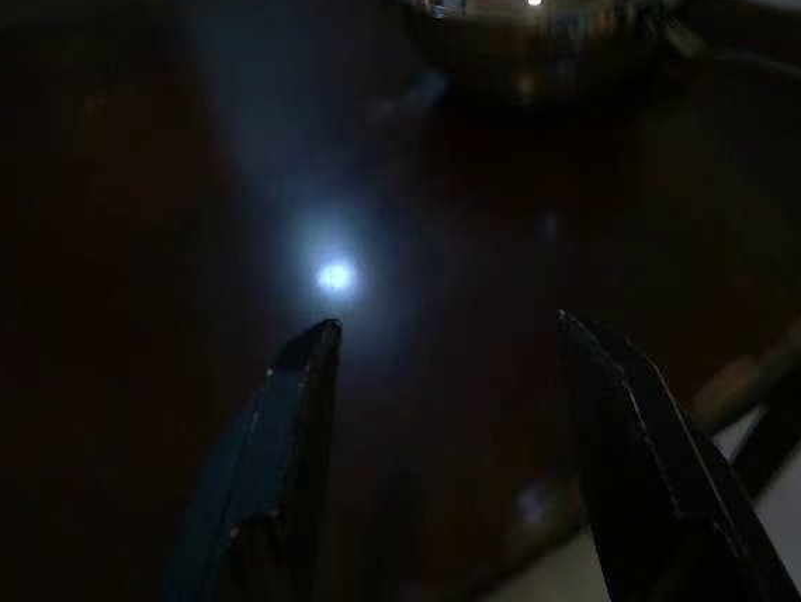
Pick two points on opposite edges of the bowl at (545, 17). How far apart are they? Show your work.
True span ≈ 14.0 cm
Endpoints: (405, 17), (666, 17)
Span in pixels = 666 - 405 = 261 px
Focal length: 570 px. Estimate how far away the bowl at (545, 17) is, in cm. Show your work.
Distance = focal length × true span / span in pixels = 570 × 14.0 / 261 = 30.6 cm
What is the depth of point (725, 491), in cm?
6.7
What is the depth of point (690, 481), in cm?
6.8
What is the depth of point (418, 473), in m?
0.179
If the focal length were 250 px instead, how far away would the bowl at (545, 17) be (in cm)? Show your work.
Distance = focal length × true span / span in pixels = 250 × 14.0 / 261 = 13.4 cm
